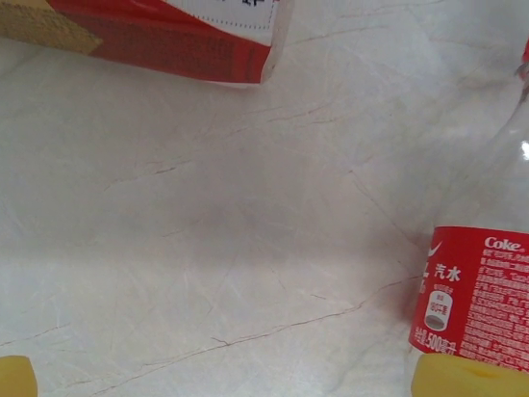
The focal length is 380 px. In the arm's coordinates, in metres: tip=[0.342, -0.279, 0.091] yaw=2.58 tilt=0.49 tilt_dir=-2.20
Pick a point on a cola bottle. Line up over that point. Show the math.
Cola bottle: at (474, 305)
Going straight down, the gripper lands at: (216, 319)
Error right in the picture ≈ 0.078 m
Error up in the picture ≈ 0.013 m
Picture right, in the arm's axes = (cos(yaw), sin(yaw)) = (cos(2.58), sin(2.58)) = (-0.846, 0.533)
Picture up, in the arm's axes = (-sin(yaw), cos(yaw)) = (-0.533, -0.846)
Move = error right × picture right + error up × picture up = 0.078 × (-0.846, 0.533) + 0.013 × (-0.533, -0.846) = (-0.073, 0.031) m
Target = tip + move = (0.342, -0.279) + (-0.073, 0.031) = (0.269, -0.248) m
Distance to move = √((-0.073)² + 0.031²) = 0.079 m
Lined up to begin with (within 0.02 m)? 0.079 ≥ 0.02, so no
